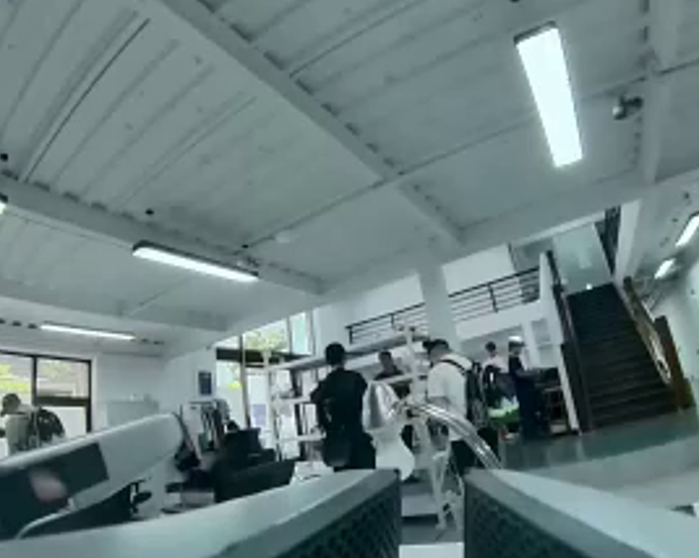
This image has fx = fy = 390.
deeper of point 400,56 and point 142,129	point 142,129
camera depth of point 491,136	2.8 meters
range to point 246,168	3.0 meters
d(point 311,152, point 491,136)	1.4 meters
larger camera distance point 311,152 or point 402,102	point 311,152
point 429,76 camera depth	2.3 meters
